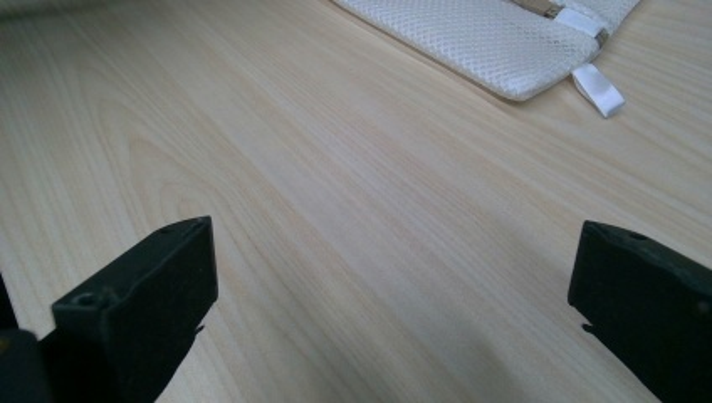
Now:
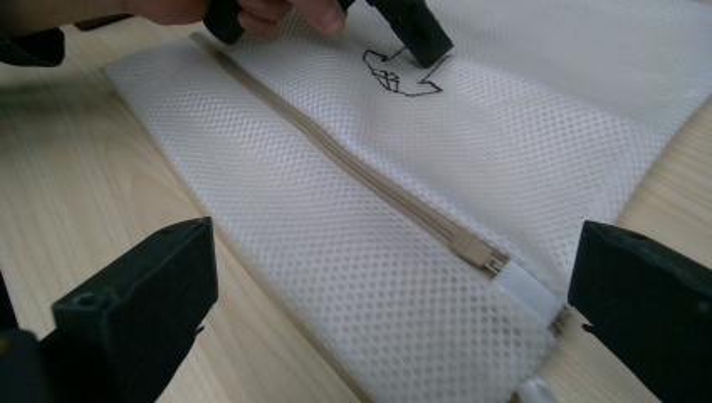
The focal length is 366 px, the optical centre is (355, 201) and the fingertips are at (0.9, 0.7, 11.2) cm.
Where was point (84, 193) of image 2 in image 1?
[78, 159]
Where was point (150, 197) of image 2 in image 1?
[148, 164]
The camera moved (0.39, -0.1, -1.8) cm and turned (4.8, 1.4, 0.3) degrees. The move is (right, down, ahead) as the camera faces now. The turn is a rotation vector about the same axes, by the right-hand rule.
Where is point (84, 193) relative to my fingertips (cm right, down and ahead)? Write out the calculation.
Match in image 1: (78, 159)
Lens distortion: small
With the camera's turn undone = (78, 159) rotated by (-4.8, -1.4, -0.3) degrees = (65, 191)
Parallax in x = 65 - 84 = -19 px
Pixels from centre = 65 - 355 = -290 px
Depth = (focal length * move right - pixels from centre * move ahead) / parallax = (366 * 0.39 - (-290) * (-1.8)) / (-19) = (142.74 - 522) / (-19) = -379.26 / (-19) = 20.0 cm
Right of the camera ~ -15.0 cm
Down from the camera ~ -0.4 cm
From the fingertips = (right, down, depth) - fingertips = (-15.0, -0.4, 20.0) - (0.9, 0.7, 11.2) = (-15.9, -1.1, 8.8) cm
Between the fingers? no
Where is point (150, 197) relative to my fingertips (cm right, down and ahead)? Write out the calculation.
Match in image 1: (148, 164)
Lens distortion: small
With the camera's turn undone = (148, 164) rotated by (-4.8, -1.4, -0.3) degrees = (137, 196)
Parallax in x = 137 - 150 = -13 px
Pixels from centre = 137 - 355 = -218 px
Depth = (focal length * move right - pixels from centre * move ahead) / parallax = (366 * 0.39 - (-218) * (-1.8)) / (-13) = (142.74 - 392.4) / (-13) = -249.66 / (-13) = 19.2 cm
Right of the camera = (x - centre x) * depth / focal length = (150 - 355) * 19.2 / 366 = -10.8 cm
Down from the camera = (y - centre y) * depth / focal length = (197 - 201) * 19.2 / 366 = -0.2 cm
From the fingertips = (right, down, depth) - fingertips = (-10.8, -0.2, 19.2) - (0.9, 0.7, 11.2) = (-11.7, -0.9, 8.0) cm
Between the fingers? no
